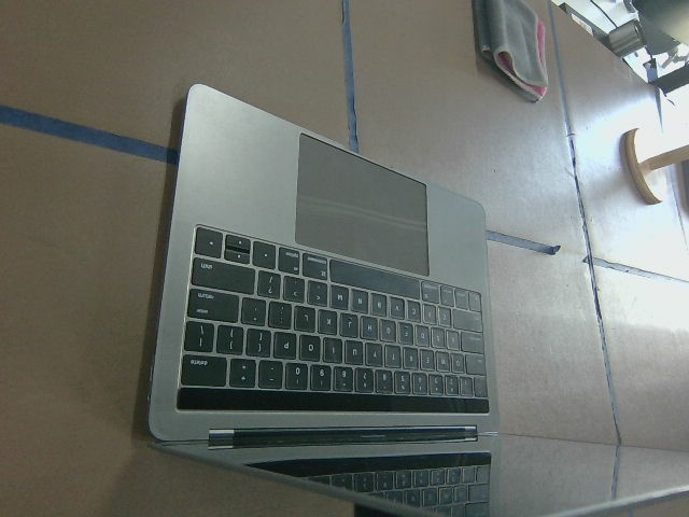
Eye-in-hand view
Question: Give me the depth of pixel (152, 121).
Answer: Around 30.5 cm

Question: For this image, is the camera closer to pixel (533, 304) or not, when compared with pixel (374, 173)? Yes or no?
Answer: No

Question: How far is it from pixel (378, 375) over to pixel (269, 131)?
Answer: Around 19.1 cm

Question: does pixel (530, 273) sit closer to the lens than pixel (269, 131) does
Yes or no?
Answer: No

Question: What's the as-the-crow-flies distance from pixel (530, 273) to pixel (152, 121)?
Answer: Around 41.3 cm

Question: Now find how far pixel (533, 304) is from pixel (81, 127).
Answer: Around 45.2 cm

